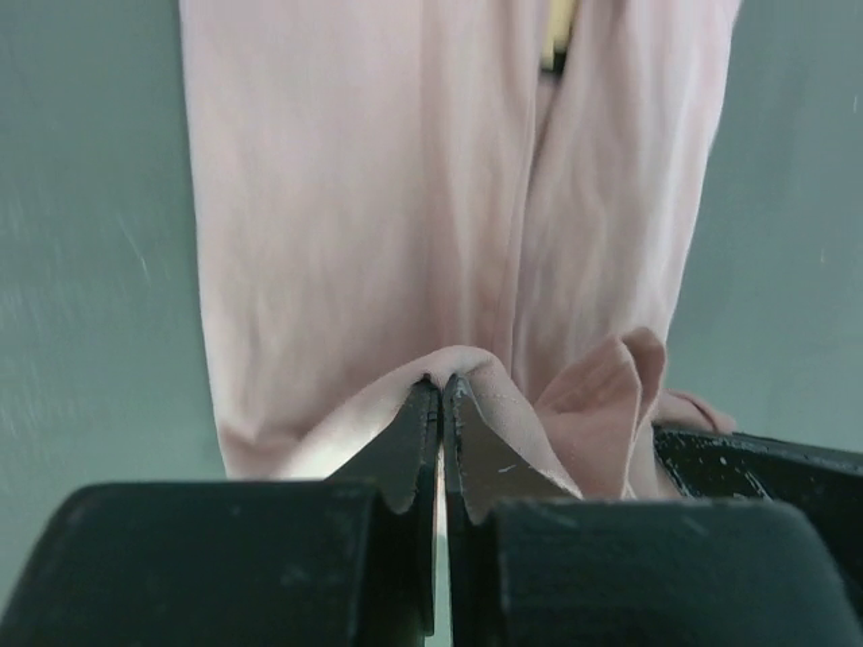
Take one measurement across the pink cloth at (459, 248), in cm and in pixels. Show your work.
Actual size ~ 22.0 cm
Edges: (198, 248), (688, 248)
Size in the image = 688 - 198 = 490 px
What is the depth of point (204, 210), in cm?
19.0
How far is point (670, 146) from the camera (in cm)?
23.0
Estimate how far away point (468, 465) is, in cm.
8.5
